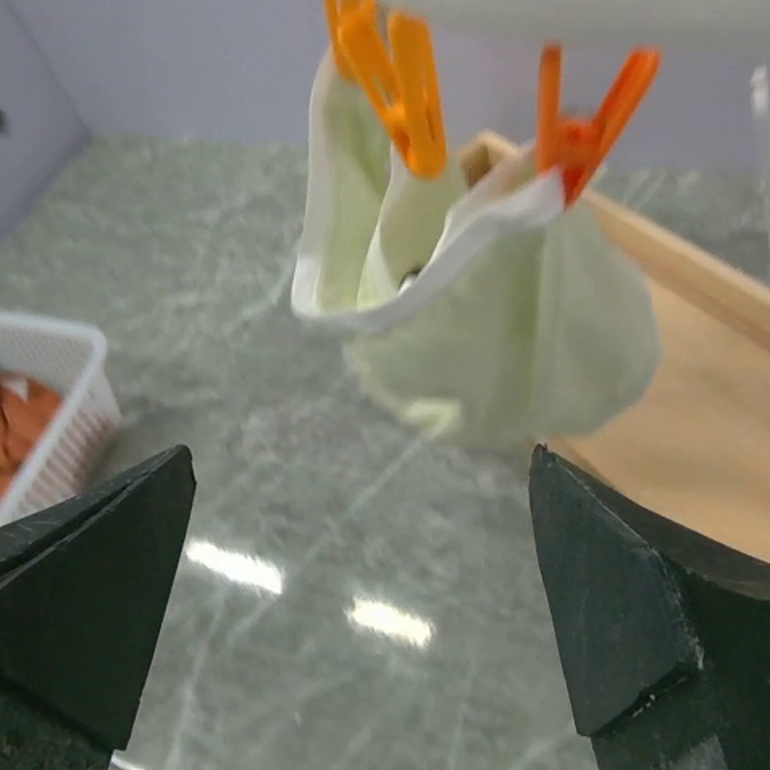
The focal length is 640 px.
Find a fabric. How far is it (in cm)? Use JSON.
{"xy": [520, 334], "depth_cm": 26.4}
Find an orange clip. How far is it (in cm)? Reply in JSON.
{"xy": [417, 100], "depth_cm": 22.2}
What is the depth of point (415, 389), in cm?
29.3
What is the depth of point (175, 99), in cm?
88.6
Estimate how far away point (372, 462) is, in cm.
56.1
